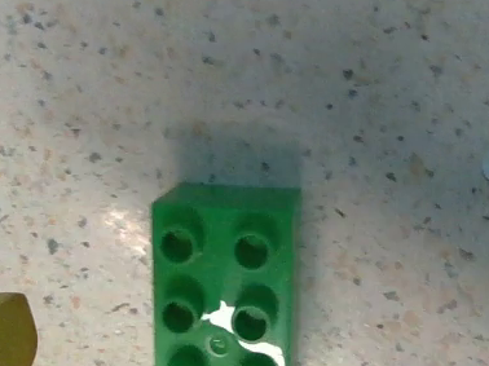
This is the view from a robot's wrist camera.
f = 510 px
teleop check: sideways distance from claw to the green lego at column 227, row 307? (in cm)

1.0 cm to the left

